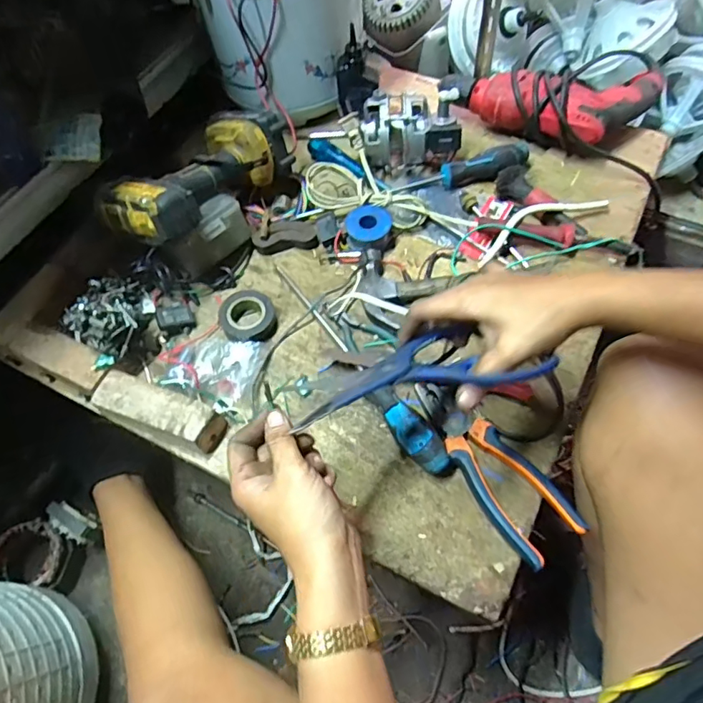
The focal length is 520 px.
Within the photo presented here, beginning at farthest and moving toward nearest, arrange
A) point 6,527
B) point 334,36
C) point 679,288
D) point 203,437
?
point 6,527 > point 334,36 > point 203,437 > point 679,288

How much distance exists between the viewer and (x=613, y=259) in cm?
59.2

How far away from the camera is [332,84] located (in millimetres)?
690

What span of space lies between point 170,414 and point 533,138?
0.553 metres

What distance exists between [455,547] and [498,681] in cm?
34.5

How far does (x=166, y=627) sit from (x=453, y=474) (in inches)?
12.41

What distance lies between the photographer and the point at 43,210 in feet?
1.973

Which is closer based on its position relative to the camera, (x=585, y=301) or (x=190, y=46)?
(x=585, y=301)

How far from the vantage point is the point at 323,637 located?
1.012ft

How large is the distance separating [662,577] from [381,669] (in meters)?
0.236

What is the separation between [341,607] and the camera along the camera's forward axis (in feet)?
1.041

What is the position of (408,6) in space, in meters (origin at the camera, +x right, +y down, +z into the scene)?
(0.086, -0.523, 0.791)

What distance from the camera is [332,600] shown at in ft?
1.040

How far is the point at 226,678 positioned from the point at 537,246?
21.27 inches

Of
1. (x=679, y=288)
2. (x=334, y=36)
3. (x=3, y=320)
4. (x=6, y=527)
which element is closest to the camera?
(x=679, y=288)

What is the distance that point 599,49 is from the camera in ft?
2.527

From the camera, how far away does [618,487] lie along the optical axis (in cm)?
41.7

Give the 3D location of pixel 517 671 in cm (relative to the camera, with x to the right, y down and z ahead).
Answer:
(21.3, 41.2, 67.2)

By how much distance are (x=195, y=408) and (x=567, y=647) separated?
0.574 meters

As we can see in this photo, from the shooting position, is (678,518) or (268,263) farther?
(268,263)

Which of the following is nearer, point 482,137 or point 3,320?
point 3,320

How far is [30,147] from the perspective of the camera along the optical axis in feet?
1.946

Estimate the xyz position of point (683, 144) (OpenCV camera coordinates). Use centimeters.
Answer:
(49.5, -30.8, 78.0)
